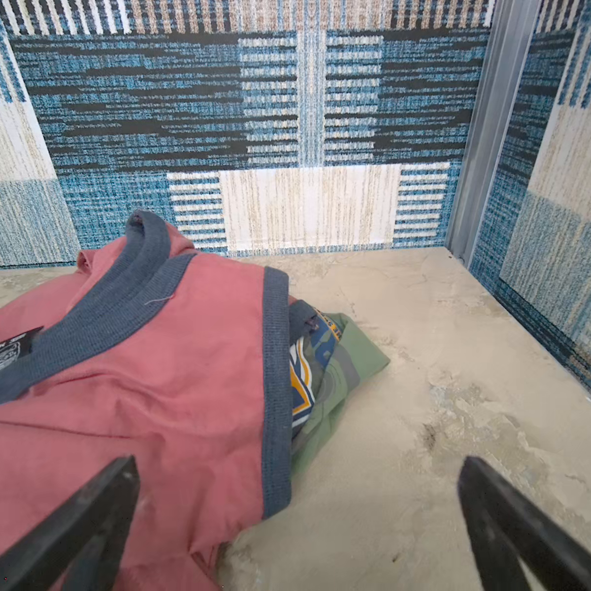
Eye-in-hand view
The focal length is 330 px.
Current distance from fingertips to the olive-green garment @ [357, 360]? Tell me briefly.
17.5 centimeters from the fingertips.
need to line the fingers up with the black label @ [3, 353], which way, left or right? Tell me briefly.
Left, that's it.
What advance is still needed to bring the fingertips level with the black label @ [3, 353]? Tell me briefly.
9.0 centimeters ahead.
